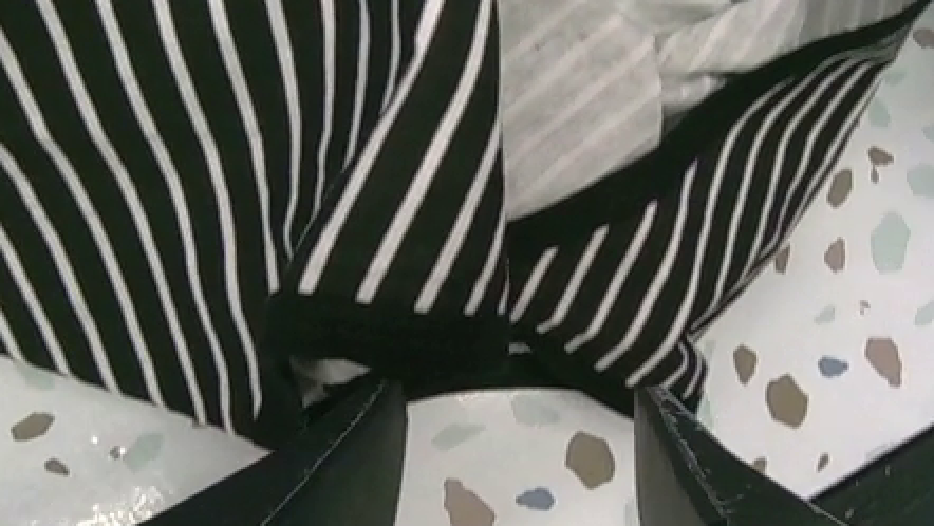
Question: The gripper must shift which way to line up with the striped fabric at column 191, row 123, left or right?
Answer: left

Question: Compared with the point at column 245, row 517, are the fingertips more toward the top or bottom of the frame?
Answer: top

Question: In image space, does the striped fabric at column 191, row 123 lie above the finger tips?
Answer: yes

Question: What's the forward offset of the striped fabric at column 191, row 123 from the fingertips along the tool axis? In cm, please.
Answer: 4.2 centimeters

